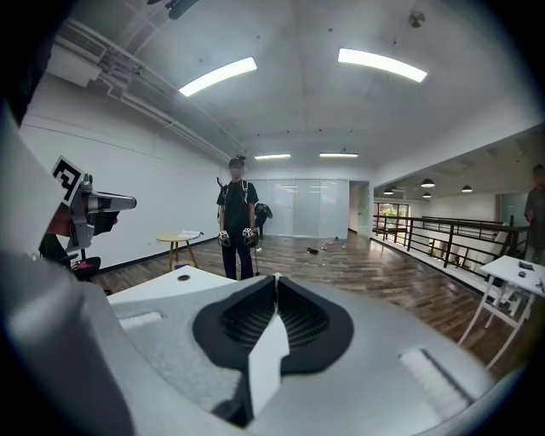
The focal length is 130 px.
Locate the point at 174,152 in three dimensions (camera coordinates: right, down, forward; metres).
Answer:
(-2.190, -1.410, 2.150)

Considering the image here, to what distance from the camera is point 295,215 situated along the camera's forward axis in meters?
4.46

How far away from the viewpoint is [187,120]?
84.49 inches

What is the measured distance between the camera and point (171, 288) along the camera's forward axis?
1.215ft

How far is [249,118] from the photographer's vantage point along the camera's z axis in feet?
9.18

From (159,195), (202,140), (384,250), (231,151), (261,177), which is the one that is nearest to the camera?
(159,195)

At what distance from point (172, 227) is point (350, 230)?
627.6 cm

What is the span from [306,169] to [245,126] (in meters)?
2.40

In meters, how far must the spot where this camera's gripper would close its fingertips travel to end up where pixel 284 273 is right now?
2.00

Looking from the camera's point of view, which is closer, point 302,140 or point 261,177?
point 302,140

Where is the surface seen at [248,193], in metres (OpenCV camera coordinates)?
(-0.325, -0.268, 1.388)

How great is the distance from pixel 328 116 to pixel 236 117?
7.493 feet

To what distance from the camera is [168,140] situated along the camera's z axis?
1928 mm

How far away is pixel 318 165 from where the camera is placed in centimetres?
420.2

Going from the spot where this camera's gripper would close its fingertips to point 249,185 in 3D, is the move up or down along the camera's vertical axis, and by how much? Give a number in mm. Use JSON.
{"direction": "up", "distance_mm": 423}

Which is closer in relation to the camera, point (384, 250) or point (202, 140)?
point (202, 140)

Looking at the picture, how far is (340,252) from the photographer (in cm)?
283.8

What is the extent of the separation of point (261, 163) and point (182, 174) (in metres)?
2.89

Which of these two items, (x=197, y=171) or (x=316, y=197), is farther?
(x=316, y=197)

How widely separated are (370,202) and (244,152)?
4777 mm

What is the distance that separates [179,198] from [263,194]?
9.279ft

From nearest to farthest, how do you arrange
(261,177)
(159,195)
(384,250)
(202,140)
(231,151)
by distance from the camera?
(159,195) → (202,140) → (384,250) → (231,151) → (261,177)

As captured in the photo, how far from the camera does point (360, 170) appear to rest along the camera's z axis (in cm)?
387.8

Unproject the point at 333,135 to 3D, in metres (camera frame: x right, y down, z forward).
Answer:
(1.682, -2.492, 3.350)

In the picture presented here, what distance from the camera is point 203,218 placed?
321.9 centimetres

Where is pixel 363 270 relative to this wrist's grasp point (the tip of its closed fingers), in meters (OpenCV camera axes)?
(1.458, 0.837, 1.770)

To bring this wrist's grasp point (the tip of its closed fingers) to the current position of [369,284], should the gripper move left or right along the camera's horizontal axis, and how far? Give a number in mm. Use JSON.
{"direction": "right", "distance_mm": 1267}
